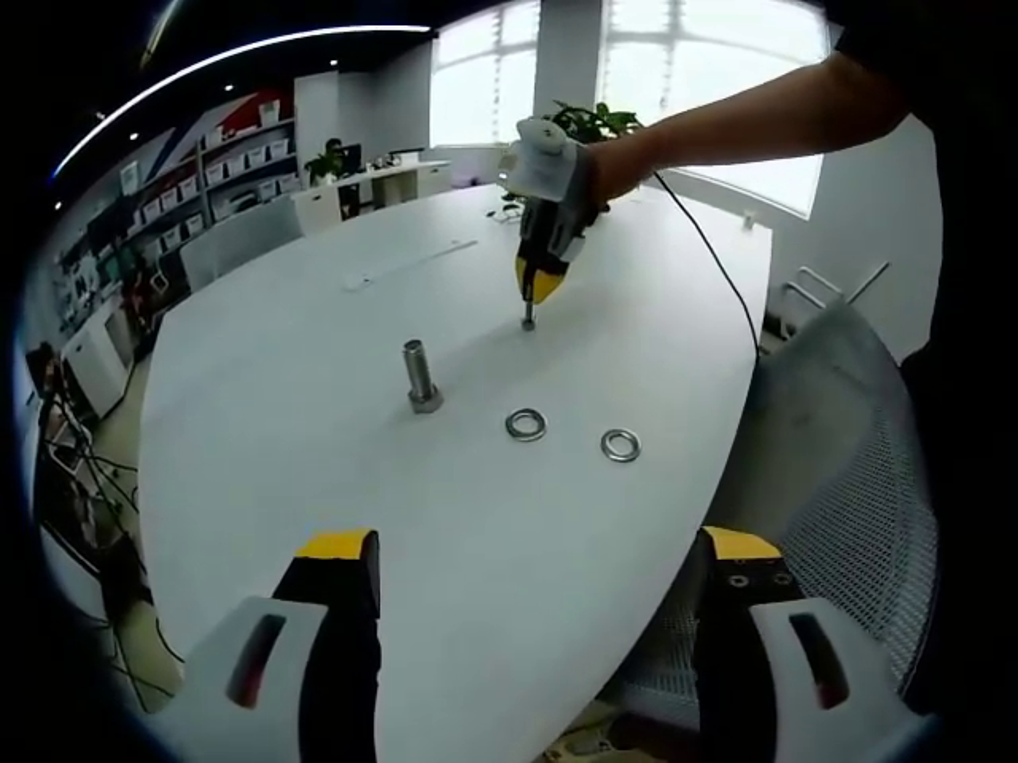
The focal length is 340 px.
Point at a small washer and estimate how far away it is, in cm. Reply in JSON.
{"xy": [525, 414], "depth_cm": 30.0}
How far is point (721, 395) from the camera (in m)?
0.33
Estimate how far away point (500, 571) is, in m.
0.20
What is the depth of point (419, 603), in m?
0.17
